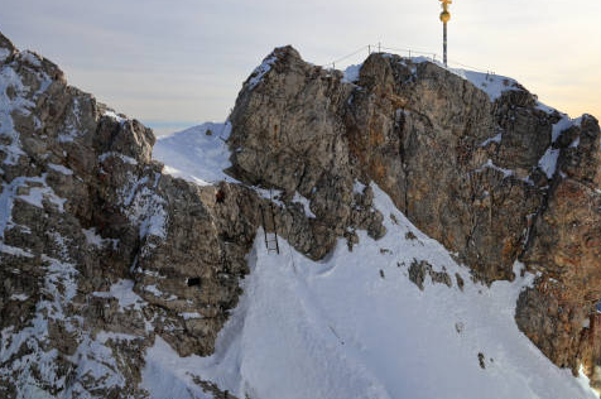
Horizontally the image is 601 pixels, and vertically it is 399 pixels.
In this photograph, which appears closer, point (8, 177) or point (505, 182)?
point (8, 177)

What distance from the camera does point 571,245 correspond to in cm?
3209

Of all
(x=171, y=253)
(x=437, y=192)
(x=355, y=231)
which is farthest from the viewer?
(x=437, y=192)

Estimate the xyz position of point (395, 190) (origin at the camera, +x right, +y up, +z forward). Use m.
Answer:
(6.93, 0.70, 31.42)

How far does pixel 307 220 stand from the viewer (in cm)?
2631

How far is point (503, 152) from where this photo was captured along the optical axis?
3443cm

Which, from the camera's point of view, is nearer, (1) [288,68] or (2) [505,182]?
(1) [288,68]

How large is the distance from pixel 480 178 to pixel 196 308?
24.2 m

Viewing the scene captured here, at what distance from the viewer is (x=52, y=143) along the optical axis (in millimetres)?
19871

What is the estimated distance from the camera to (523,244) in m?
33.5

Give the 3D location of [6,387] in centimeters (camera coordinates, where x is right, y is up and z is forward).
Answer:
(-1062, -679, 1651)

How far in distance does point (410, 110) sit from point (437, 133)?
8.90 feet

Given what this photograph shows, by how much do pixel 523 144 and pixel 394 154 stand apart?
1130cm

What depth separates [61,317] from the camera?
17.8m

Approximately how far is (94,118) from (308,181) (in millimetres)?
12440

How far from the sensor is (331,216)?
27.0 m

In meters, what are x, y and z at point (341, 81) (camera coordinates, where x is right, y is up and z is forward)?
(2.99, 8.55, 31.35)

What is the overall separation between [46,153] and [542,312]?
108ft

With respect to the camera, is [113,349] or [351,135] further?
[351,135]

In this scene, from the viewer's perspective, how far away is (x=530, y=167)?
34.1 meters

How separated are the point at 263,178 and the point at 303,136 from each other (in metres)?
4.04

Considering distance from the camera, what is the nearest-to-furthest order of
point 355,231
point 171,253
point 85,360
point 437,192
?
point 85,360
point 171,253
point 355,231
point 437,192

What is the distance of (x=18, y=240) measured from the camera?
1809 centimetres
